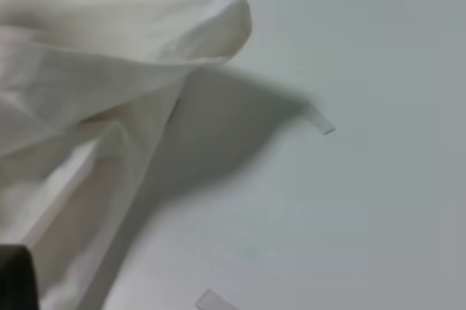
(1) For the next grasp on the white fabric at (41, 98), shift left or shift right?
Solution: Left.
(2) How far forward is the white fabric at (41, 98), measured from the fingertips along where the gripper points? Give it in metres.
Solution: Approx. 0.243 metres.
